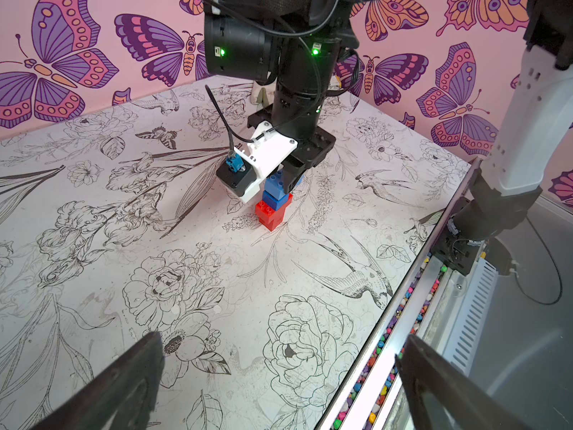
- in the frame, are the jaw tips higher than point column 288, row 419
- yes
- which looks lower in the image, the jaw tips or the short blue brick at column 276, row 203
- the jaw tips
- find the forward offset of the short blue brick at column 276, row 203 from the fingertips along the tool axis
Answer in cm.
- 28.2 centimetres
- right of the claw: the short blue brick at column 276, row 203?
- no
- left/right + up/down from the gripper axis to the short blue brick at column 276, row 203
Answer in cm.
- left: 1.1 centimetres / down: 7.6 centimetres
